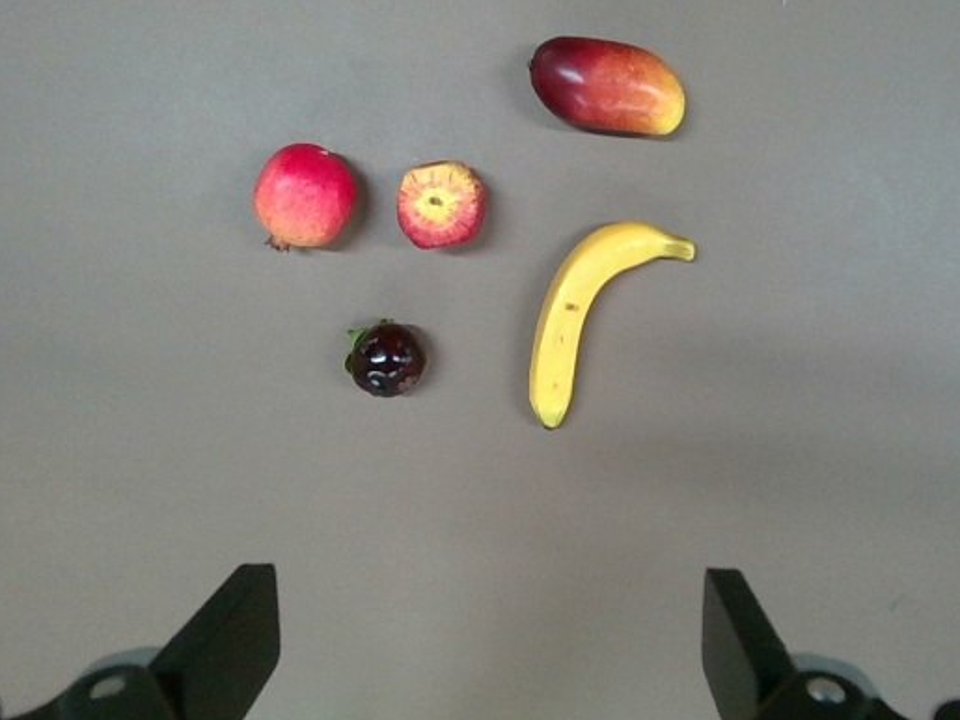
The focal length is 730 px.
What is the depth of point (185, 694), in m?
0.114
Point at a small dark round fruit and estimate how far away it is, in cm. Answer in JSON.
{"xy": [386, 360], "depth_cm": 57.6}
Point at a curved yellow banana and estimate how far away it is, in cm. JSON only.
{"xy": [627, 245], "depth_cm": 57.0}
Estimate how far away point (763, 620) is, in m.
0.127
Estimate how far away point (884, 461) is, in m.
0.627
